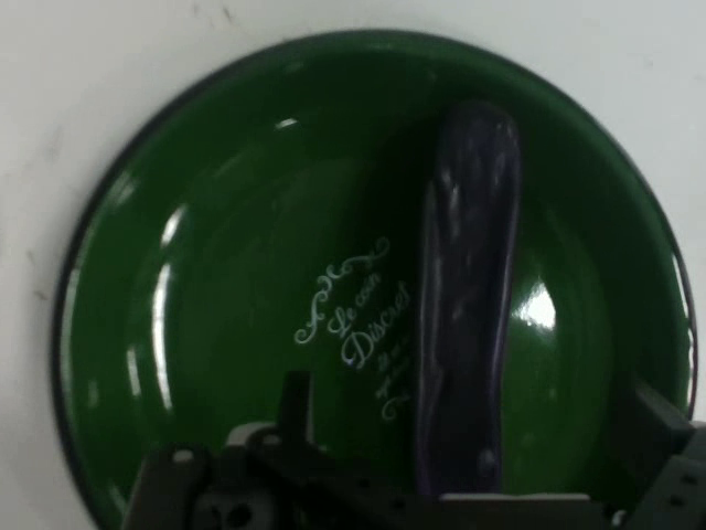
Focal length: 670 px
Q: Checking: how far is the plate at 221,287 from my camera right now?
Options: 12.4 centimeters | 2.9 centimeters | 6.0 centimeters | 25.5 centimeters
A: 25.5 centimeters
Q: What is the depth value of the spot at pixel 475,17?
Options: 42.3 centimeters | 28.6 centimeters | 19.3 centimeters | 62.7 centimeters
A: 28.6 centimeters
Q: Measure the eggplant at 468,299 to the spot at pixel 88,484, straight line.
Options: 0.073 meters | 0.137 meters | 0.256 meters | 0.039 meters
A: 0.137 meters
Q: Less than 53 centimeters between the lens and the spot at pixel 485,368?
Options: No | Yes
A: Yes
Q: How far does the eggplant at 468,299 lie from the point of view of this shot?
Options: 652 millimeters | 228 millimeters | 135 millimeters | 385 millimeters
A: 228 millimeters
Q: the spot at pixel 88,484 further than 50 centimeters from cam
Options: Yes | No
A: No
